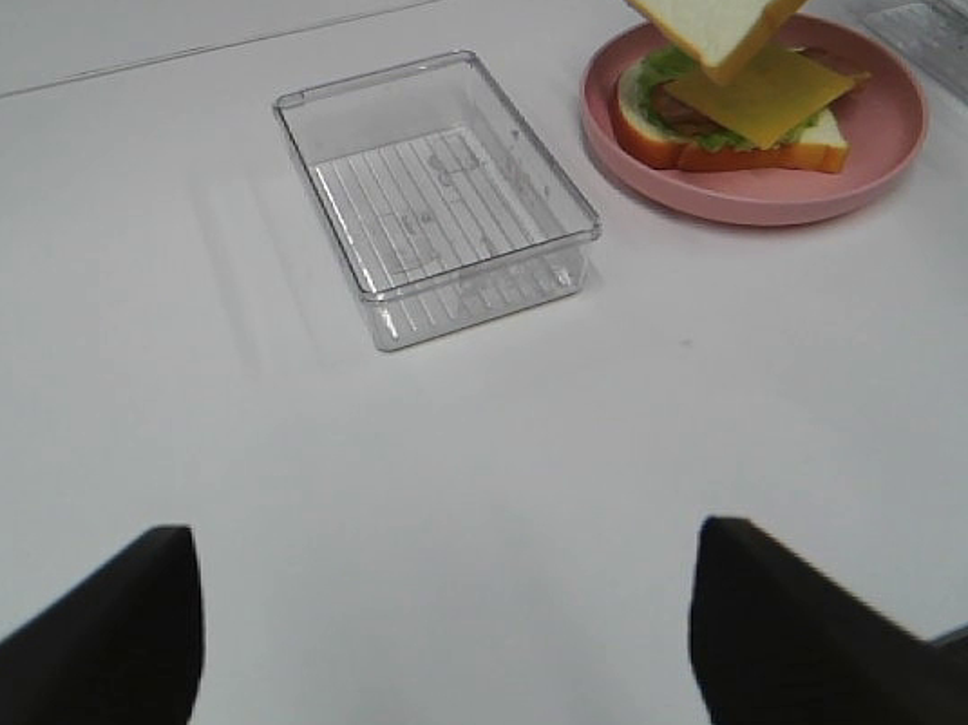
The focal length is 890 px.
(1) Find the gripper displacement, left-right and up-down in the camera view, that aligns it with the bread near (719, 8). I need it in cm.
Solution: right by 15; up by 7
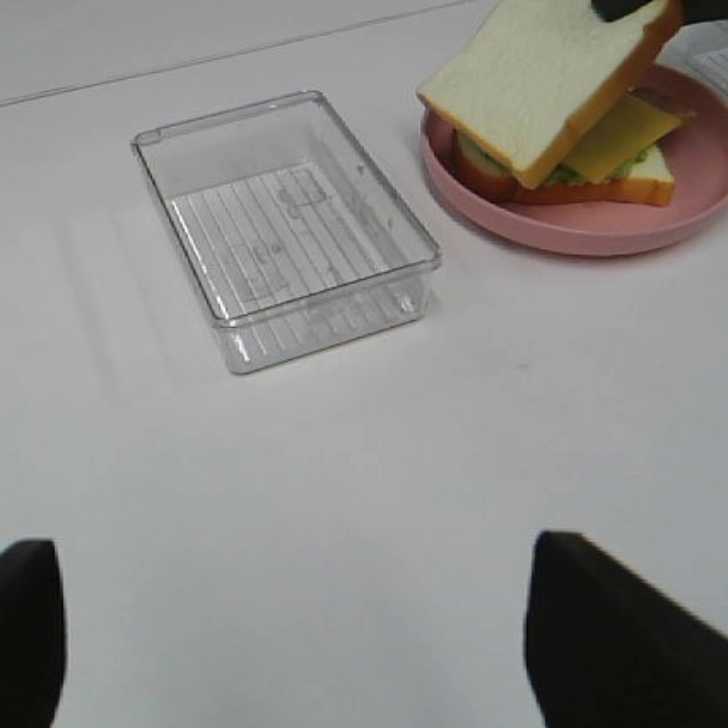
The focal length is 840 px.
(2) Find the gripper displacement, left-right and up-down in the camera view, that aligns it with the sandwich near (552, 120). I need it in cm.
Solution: right by 16; up by 3
